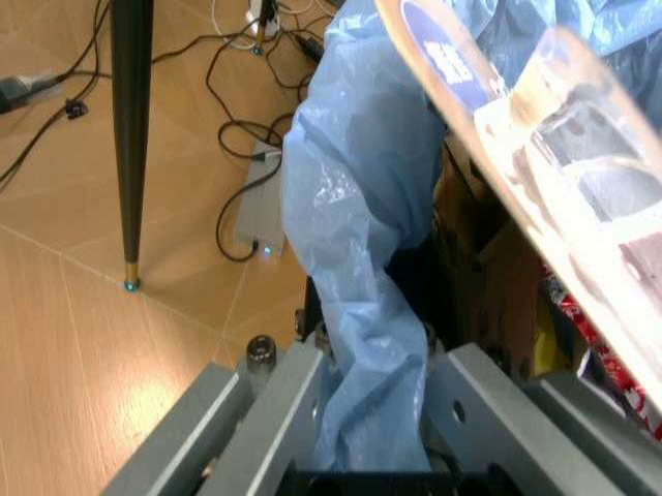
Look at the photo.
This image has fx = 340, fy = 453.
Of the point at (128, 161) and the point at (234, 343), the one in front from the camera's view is the point at (128, 161).
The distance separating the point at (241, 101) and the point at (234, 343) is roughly 61 centimeters.
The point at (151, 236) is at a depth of 84 centimeters.
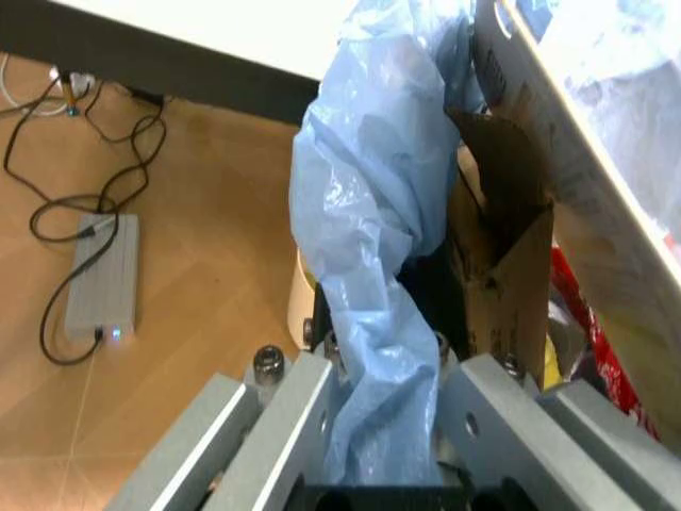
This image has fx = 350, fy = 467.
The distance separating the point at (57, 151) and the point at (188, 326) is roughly 57 centimeters.
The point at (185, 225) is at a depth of 102 centimeters.
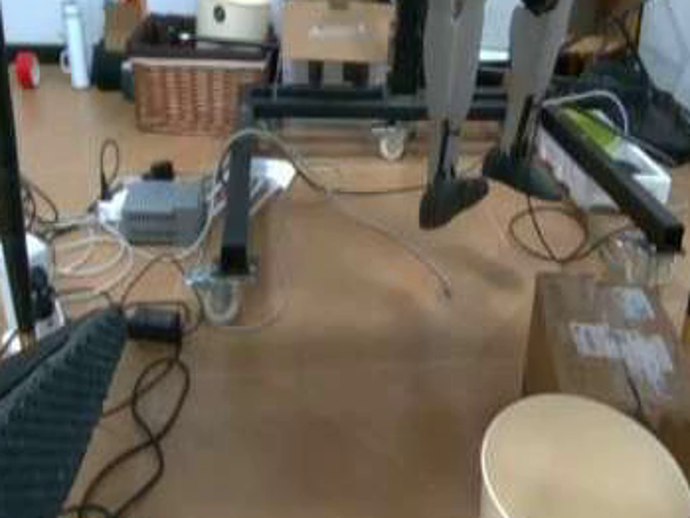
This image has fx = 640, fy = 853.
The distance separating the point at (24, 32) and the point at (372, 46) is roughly 137 centimeters.
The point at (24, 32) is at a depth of 251 centimeters.
